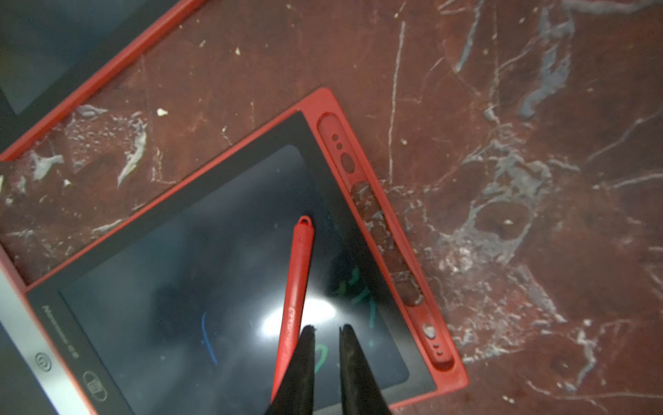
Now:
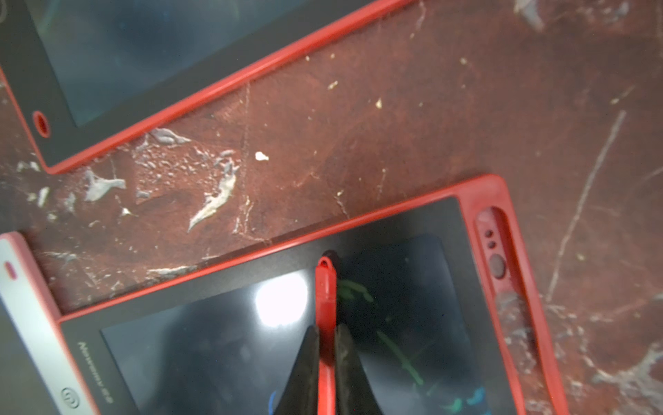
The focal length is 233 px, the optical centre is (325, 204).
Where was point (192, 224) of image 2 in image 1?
[119, 181]
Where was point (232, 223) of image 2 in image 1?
[149, 173]
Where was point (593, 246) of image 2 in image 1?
[410, 131]
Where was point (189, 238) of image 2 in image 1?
[119, 194]
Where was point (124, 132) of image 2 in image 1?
[53, 112]
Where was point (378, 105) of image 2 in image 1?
[237, 52]
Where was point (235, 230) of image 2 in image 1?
[153, 179]
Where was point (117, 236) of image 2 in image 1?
[63, 206]
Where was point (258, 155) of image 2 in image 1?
[159, 111]
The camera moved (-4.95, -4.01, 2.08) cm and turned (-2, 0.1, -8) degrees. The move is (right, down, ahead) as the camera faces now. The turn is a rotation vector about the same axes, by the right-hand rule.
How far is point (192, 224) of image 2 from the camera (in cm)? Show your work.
Same point in image 1: (119, 181)
Lens distortion: small
Corrected for the turn = (119, 181) rotated by (2, -0.1, 8) degrees = (123, 144)
Parallax in y = 144 − 224 = -80 px
Pixels from centre = 144 − 204 = -60 px
Depth = (focal length × move down − pixels from centre × move ahead) / parallax = (233 × (-4.01) − (-60) × 2.08) / (-80) = (-934.33 − (-124.8)) / (-80) = -809.53 / (-80) = 10.1 cm
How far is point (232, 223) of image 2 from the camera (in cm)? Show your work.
Same point in image 1: (149, 173)
Lens distortion: small
Corrected for the turn = (149, 173) rotated by (2, -0.1, 8) degrees = (154, 140)
Parallax in y = 140 − 223 = -83 px
Pixels from centre = 140 − 204 = -64 px
Depth = (focal length × move down − pixels from centre × move ahead) / parallax = (233 × (-4.01) − (-64) × 2.08) / (-83) = (-934.33 − (-133.12)) / (-83) = -801.21 / (-83) = 9.7 cm
